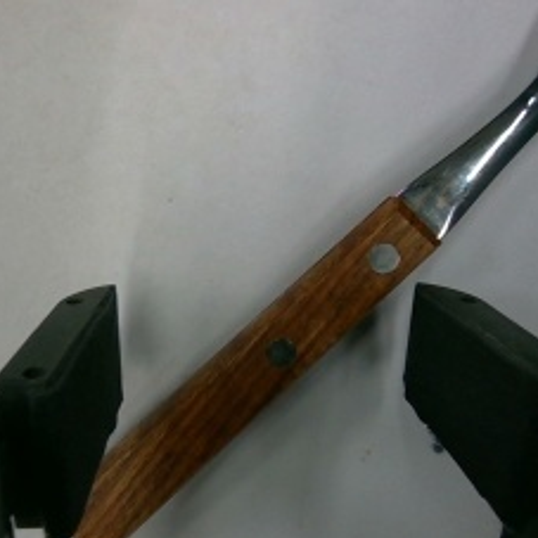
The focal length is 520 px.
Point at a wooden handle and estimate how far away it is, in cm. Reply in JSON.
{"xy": [200, 420], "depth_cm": 10.8}
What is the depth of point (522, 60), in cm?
10.3
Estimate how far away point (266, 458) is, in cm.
11.4
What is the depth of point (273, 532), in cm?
11.6
